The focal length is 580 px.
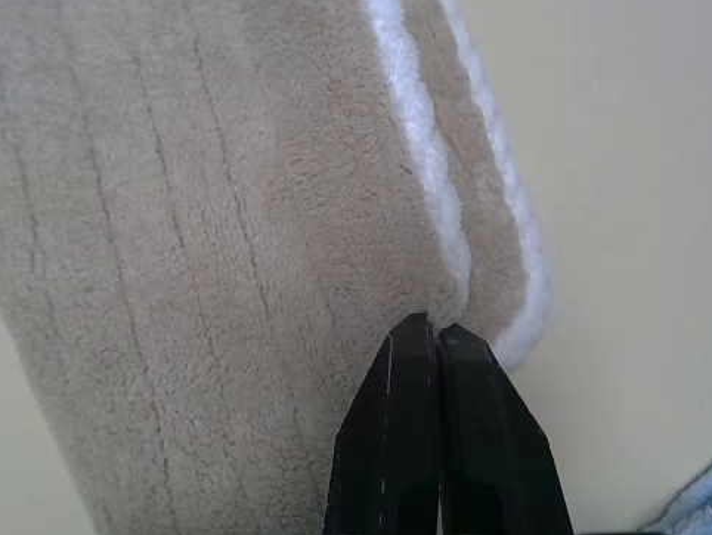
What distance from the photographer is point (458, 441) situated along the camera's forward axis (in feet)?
0.288

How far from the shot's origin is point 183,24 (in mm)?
140

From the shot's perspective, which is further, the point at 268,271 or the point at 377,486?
the point at 268,271

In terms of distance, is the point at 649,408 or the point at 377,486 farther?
the point at 649,408

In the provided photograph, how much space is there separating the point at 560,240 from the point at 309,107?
8.5cm

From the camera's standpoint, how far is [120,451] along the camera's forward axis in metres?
0.128

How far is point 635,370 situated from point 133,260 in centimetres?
14.8

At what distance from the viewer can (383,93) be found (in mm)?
144

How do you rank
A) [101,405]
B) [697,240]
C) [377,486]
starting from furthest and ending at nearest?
[697,240]
[101,405]
[377,486]

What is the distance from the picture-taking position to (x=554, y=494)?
0.078m

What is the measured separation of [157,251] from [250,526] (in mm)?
66

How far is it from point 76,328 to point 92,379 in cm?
1.2

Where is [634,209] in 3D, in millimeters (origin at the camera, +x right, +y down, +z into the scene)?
(88, -18, 182)

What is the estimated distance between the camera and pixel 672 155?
18.8 cm

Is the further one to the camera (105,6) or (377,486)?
(105,6)

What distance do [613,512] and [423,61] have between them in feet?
0.451

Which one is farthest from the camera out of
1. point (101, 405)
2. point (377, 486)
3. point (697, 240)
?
point (697, 240)

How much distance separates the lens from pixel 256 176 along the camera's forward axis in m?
0.139

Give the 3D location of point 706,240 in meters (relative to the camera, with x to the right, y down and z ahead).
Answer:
(0.116, -0.009, 0.188)

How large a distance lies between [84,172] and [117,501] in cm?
7.4

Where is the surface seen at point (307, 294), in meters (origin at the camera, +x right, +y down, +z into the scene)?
(-0.011, 0.007, 0.138)

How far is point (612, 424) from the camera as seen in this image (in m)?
0.173

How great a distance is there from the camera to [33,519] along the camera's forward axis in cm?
13.7
